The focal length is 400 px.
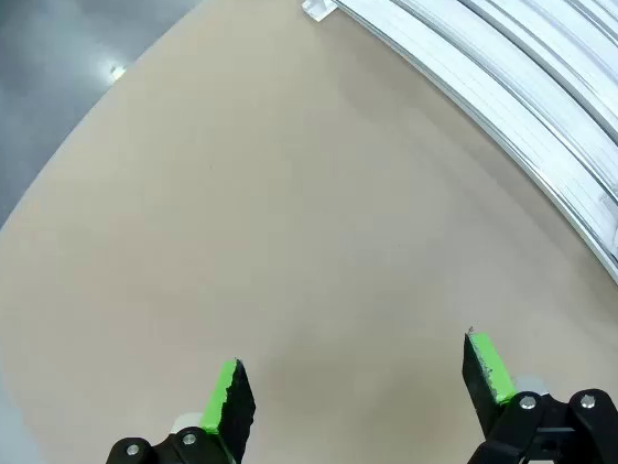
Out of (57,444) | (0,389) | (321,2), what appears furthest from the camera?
(0,389)

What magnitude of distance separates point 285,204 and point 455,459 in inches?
8.00

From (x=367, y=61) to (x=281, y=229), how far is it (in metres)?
0.133

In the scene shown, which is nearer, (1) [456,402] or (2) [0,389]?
(1) [456,402]

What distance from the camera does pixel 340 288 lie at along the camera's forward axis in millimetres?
248

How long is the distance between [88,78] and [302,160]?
5.550 feet

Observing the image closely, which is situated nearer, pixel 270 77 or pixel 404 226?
pixel 404 226

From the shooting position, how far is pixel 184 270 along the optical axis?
0.275 m

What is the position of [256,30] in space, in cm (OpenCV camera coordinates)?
(-4.3, -15.9, 28.7)

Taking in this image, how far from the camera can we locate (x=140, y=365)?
276mm

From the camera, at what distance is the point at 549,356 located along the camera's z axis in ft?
0.693

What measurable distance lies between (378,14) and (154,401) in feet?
1.096

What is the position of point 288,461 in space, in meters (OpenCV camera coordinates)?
(-0.015, 0.156, 0.241)

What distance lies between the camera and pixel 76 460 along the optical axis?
0.284 m

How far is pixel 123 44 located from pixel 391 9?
5.329 feet

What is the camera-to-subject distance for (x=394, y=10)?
0.844ft

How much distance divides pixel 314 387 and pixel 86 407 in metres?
0.208

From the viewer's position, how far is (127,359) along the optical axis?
280 millimetres

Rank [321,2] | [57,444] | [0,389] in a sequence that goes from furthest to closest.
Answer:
[0,389] → [57,444] → [321,2]

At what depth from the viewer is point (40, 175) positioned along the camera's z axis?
0.329m

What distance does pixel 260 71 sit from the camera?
0.281 m

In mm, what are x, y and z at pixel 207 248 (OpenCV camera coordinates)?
(-71, 11, 273)
